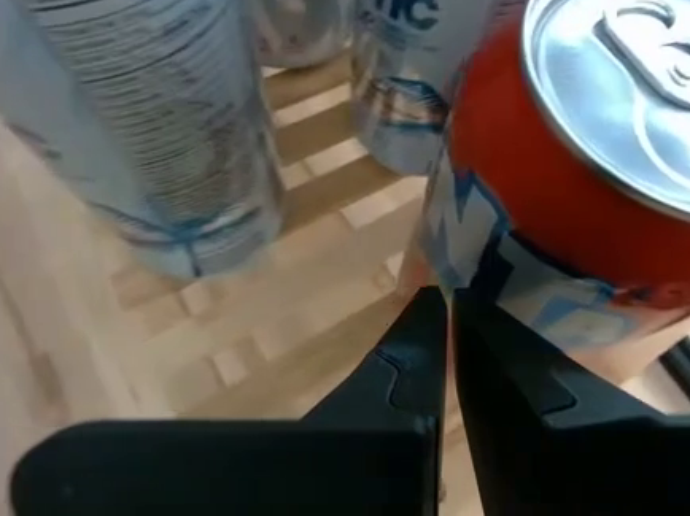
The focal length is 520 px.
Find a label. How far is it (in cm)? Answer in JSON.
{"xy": [560, 300], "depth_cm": 9.2}
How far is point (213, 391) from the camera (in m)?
0.165
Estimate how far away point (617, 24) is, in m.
0.082
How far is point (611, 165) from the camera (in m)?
0.072
